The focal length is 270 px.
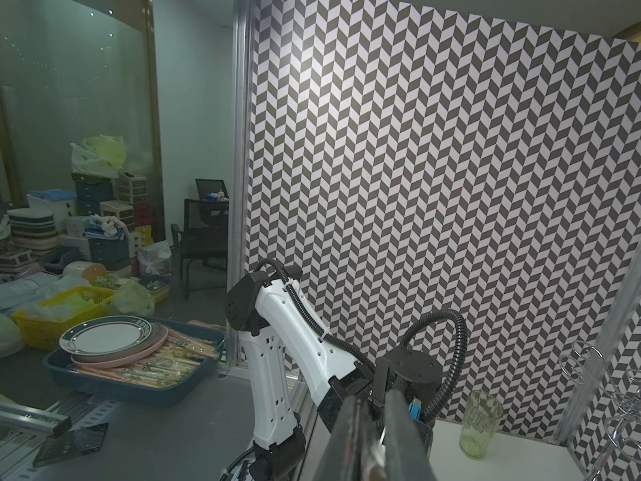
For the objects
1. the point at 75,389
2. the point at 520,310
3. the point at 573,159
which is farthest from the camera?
the point at 75,389

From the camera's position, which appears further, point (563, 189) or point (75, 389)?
point (75, 389)

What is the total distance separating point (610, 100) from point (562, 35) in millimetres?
155

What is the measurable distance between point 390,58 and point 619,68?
44.7 centimetres

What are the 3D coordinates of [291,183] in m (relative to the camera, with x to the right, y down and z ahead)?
(-0.063, -0.127, 0.679)

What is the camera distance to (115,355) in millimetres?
751

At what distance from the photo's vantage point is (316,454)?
2.048ft

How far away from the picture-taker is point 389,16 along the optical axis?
555 millimetres

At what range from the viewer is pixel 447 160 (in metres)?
0.585

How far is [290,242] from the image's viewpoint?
714 mm

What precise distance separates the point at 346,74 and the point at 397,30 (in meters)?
0.128

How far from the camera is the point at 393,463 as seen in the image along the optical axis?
0.057 metres

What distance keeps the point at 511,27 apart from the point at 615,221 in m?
0.447

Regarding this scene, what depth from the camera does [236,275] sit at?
2.483ft

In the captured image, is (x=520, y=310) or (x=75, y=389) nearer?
(x=520, y=310)

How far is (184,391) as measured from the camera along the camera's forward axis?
0.715m

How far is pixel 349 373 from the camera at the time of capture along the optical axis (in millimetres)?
347

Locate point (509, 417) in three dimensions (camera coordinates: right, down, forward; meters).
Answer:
(0.521, 0.457, 0.675)

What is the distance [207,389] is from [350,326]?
0.422 meters

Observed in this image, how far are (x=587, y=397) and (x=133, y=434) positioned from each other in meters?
1.098

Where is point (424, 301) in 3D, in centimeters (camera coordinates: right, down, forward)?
(27.0, 14.6, 66.4)

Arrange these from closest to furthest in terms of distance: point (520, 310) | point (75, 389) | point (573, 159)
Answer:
point (573, 159), point (520, 310), point (75, 389)
